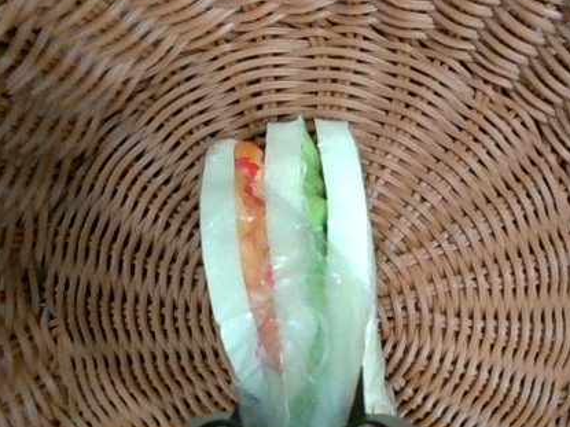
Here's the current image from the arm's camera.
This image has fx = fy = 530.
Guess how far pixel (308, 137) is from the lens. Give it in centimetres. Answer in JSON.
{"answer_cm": 19}
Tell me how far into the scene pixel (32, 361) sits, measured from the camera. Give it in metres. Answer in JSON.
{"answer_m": 0.22}
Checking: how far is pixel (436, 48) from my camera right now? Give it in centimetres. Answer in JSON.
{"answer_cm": 19}
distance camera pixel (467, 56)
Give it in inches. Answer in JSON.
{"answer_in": 7}
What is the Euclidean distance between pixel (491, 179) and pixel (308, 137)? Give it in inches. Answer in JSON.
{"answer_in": 3}
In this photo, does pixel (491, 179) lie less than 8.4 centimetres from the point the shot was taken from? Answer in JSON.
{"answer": false}
